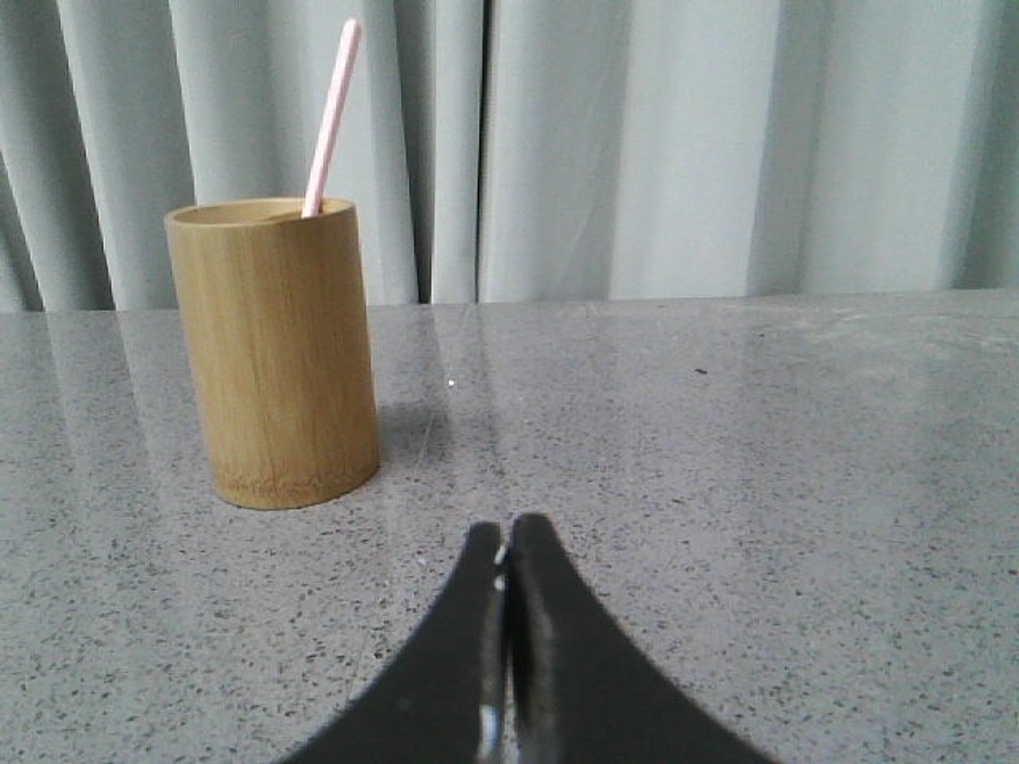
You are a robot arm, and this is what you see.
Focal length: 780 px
The span of the yellow-brown bamboo cylinder from edge to edge is 76mm.
The scene depth at the yellow-brown bamboo cylinder is 326mm.
A straight line from the yellow-brown bamboo cylinder @ (x=273, y=349) to the pale pink chopstick @ (x=330, y=116) would be 128mm long.
Measured along its longest side, the yellow-brown bamboo cylinder is about 148mm.
